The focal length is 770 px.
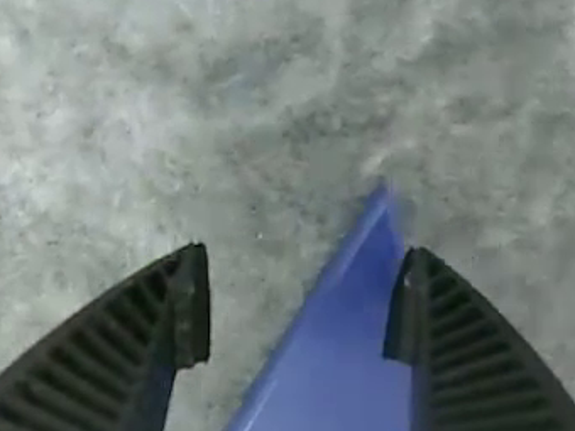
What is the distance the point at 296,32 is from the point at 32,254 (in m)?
0.06

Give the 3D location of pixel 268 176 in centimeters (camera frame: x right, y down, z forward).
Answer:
(-0.3, -0.7, 13.7)

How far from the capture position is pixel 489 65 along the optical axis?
0.13 meters

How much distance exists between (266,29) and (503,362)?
65 millimetres

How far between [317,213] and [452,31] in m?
0.04

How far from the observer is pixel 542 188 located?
0.455 feet

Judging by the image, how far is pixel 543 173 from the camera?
13.8 centimetres

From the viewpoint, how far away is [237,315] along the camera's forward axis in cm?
14.3

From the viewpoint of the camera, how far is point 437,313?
0.11 m

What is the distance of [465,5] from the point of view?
0.427 ft

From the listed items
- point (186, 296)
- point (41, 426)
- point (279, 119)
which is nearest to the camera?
point (41, 426)

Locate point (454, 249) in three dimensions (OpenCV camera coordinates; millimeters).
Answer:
(30, 6, 141)

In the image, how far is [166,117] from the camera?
0.437 ft

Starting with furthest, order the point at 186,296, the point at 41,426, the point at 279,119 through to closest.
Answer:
the point at 279,119, the point at 186,296, the point at 41,426

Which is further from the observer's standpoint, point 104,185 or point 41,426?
point 104,185

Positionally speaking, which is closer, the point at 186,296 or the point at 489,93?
the point at 186,296

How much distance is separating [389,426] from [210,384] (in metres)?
0.03

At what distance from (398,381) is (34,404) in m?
0.07

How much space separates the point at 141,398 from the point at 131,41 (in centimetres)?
6.2

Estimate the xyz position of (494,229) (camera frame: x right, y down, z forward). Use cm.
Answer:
(3.7, 0.2, 14.0)

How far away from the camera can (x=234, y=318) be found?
143 mm

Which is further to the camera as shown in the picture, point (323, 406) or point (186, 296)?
point (323, 406)

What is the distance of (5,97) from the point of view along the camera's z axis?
5.17 inches
